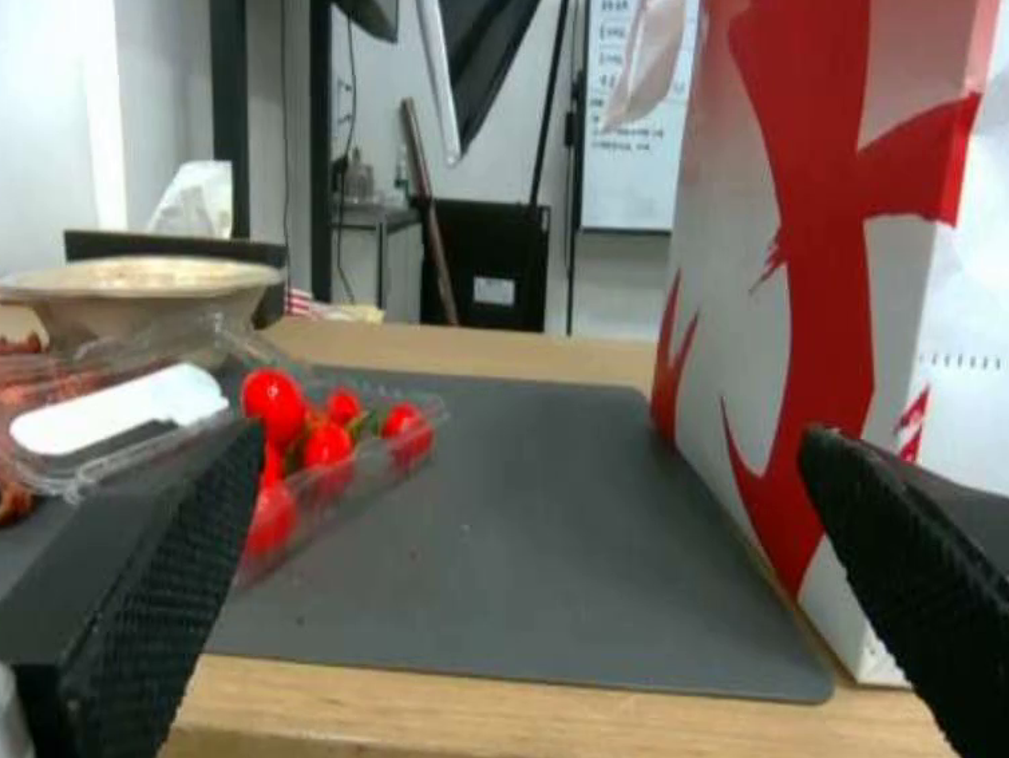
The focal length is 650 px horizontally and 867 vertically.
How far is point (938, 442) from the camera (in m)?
0.222
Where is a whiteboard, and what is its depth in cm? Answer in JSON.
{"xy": [630, 161], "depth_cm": 250.2}
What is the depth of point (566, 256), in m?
2.746
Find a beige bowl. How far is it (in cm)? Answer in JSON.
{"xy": [82, 301], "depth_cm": 46.9}
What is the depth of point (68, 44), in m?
0.803
